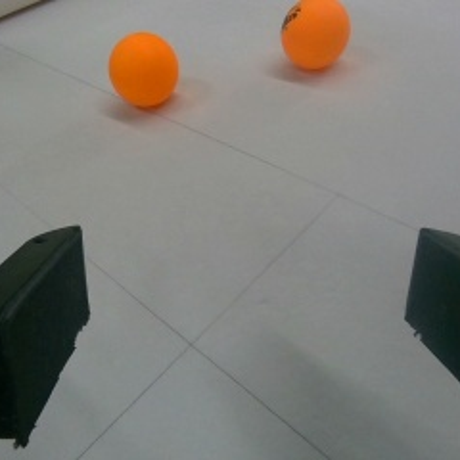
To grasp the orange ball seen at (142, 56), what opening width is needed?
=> 3.7 centimetres
